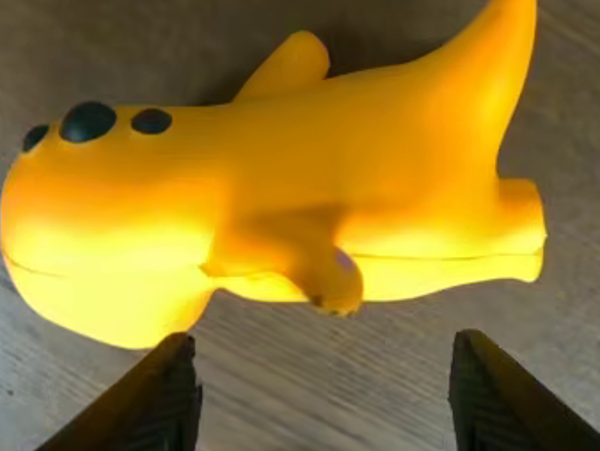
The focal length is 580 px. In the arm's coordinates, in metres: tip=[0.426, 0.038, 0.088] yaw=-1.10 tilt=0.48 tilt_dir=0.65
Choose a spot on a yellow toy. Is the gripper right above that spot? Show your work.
Yellow toy: at (315, 192)
Where the gripper would land: (339, 312)
Offset right in the image ≈ -0.007 m
Offset up in the image ≈ 0.026 m
Image right, in the arm's axes = (cos(yaw), sin(yaw)) = (cos(-1.10), sin(-1.10)) = (0.454, -0.891)
Image up, in the arm's axes = (-sin(yaw), cos(yaw)) = (0.891, 0.454)
Move = offset right × image right + offset up × image up = -0.007 × (0.454, -0.891) + 0.026 × (0.891, 0.454) = (0.020, 0.018) m
Target = tip + move = (0.426, 0.038) + (0.020, 0.018) = (0.446, 0.056) m
Distance to move = √(0.020² + 0.018²) = 0.027 m
Lined up (within 0.02 m)? 0.027 ≥ 0.02, so no
